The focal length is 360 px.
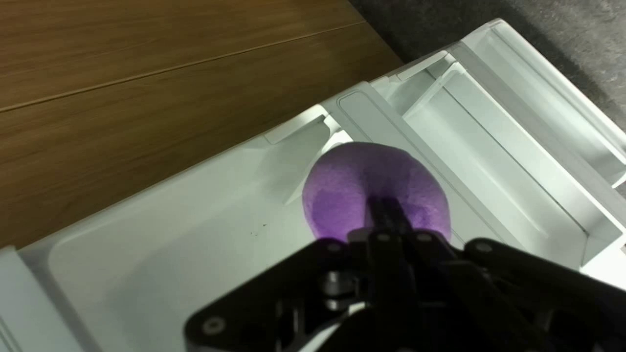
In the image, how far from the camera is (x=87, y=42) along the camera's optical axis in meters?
0.644

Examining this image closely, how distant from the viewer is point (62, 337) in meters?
0.171

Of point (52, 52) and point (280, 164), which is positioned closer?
point (280, 164)

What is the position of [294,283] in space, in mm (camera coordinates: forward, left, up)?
(102, 6, -30)

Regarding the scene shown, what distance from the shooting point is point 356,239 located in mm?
137

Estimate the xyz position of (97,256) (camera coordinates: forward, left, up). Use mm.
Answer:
(304, 184, -67)

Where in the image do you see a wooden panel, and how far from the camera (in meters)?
(170, 97), 0.665 meters

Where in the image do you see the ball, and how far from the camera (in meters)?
(335,206), 0.172 meters

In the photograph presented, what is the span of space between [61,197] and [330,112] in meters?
0.398

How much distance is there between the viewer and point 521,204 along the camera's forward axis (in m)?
0.662

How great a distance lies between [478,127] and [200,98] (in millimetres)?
529

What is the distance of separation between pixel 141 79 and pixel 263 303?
671mm

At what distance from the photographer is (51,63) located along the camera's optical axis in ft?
1.925

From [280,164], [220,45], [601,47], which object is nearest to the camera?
[280,164]

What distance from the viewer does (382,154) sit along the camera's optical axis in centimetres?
18.1

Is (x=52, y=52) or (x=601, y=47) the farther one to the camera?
(x=601, y=47)

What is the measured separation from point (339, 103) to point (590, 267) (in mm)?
462

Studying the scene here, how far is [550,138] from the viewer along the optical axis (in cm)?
58.0

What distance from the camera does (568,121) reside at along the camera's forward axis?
80.0cm
